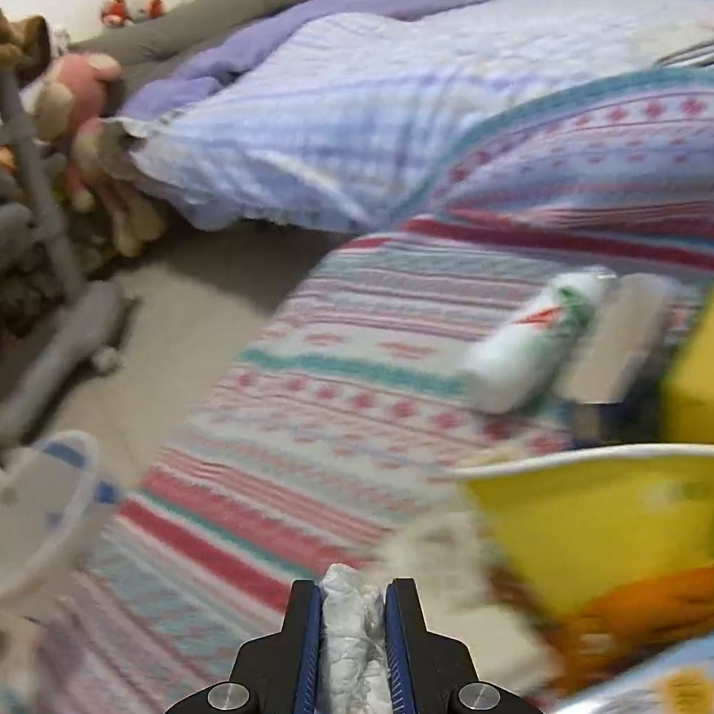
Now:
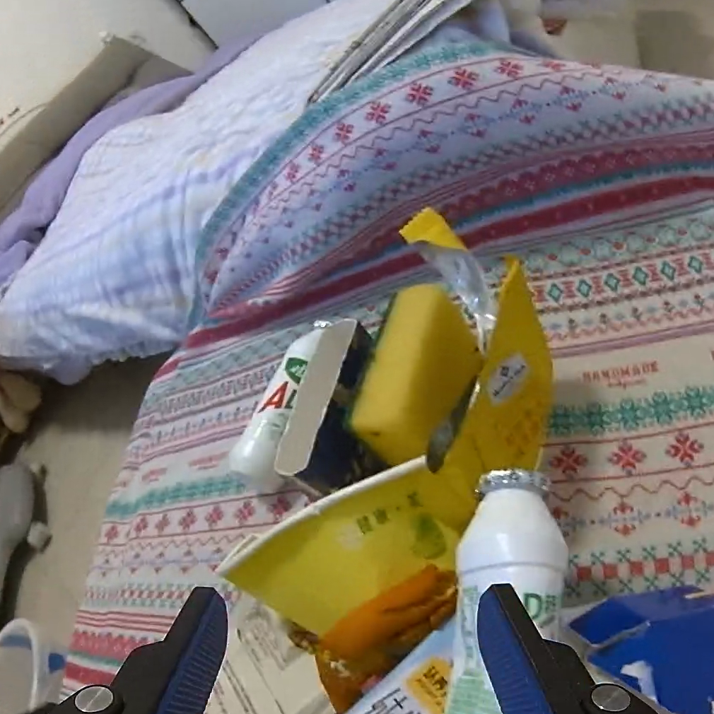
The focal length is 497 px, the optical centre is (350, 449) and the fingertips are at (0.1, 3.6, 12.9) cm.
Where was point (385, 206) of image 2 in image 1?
[696, 195]
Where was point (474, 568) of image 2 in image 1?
out of view
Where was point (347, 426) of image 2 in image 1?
[667, 382]
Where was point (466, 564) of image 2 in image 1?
out of view
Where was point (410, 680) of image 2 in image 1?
[663, 683]
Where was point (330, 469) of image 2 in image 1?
[615, 416]
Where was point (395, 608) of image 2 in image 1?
[685, 597]
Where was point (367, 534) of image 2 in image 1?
[673, 503]
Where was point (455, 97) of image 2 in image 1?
out of view
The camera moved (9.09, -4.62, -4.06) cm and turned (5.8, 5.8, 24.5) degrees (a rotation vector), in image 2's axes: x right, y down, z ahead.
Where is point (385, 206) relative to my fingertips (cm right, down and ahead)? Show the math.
In image 1: (696, 195)
Lens distortion: too large to triangulate
Depth by eye: about 29.0 cm
Right of the camera: about 2.3 cm
Down from the camera: about -15.5 cm
From the fingertips = (right, down, depth) - fingertips = (2.3, -15.5, 29.0) - (0.1, 3.6, 12.9) = (2.2, -19.1, 16.1) cm
Between the fingers? no
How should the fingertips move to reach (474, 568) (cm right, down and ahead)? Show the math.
In image 1: out of view, so can't triangulate
Depth by eye: about 14.6 cm
Right of the camera: about 3.8 cm
Down from the camera: about 3.6 cm
From the fingertips = (right, down, depth) - fingertips = (3.8, 3.6, 14.6) - (0.1, 3.6, 12.9) = (3.7, 0.0, 1.7) cm
Between the fingers? no
